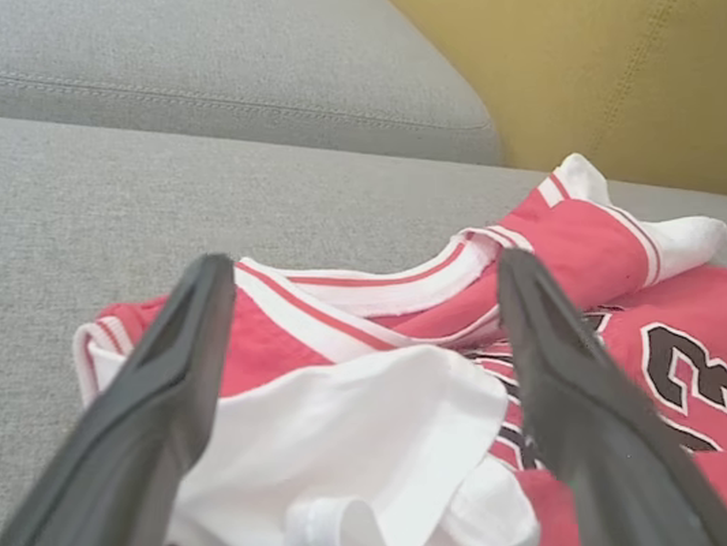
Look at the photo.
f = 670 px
Operator: I'd like the distance from the camera to point <96, 503>. (Unit: millimeters) Tell me briefly.
Robot: 67 millimeters.
Operator: Point <243, 156> nearer to the lens than point <115, 279>?
Robot: No
Operator: Give me the difference in range between point <416, 189> and point <503, 475>, the first being farther. (Unit: millimeters) Tell me briefly.
Robot: Roughly 240 millimeters farther from the camera.
